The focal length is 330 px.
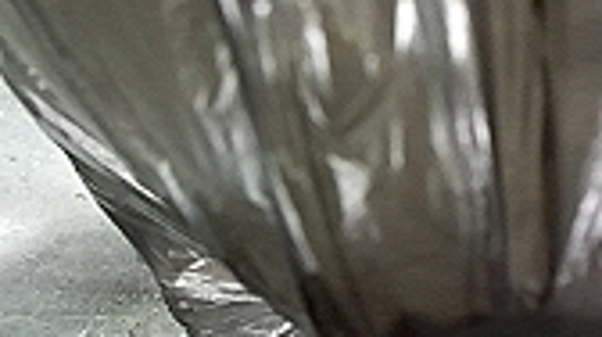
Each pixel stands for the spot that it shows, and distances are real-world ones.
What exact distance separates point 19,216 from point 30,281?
5.4 cm

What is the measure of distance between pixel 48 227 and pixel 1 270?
4.3 centimetres

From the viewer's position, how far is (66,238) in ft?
0.821

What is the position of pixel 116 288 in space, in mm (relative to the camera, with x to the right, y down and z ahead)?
(-158, 103, 278)

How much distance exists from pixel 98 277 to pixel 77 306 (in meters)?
0.029

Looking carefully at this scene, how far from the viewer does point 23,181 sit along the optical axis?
229 mm

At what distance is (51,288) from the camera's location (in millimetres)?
256

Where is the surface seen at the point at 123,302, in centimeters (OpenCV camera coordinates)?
(-15.5, 11.8, 28.4)

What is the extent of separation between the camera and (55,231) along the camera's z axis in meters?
0.246

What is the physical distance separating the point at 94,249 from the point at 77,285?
34 millimetres

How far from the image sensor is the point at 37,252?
0.802 feet

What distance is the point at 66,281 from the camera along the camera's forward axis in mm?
259

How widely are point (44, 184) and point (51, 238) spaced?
0.142 ft

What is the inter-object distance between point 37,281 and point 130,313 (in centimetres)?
7.8

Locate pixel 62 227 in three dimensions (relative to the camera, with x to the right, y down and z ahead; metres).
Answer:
(-0.181, 0.045, 0.247)

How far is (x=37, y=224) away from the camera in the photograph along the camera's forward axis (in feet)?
0.785

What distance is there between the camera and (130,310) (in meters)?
0.289

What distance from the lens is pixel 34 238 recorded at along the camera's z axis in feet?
0.791
